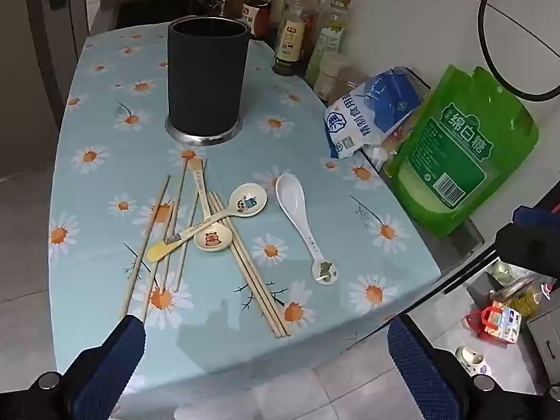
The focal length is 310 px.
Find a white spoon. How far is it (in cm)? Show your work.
Position in the image: (290, 195)
Endpoints: (281, 174), (328, 284)
Apparent size = sqrt((328 - 281)^2 + (284 - 174)^2) = 120 px
True size: about 14.2 cm
Depth = focal length * true size / apparent size = 310 * 14.2 / 120 = 36.7 cm
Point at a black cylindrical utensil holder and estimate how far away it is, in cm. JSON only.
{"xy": [205, 48], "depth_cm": 30.0}
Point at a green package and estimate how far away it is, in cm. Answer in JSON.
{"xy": [473, 132], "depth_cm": 30.1}
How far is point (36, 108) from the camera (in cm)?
109.4
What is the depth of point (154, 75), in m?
0.514
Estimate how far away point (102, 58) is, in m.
0.540
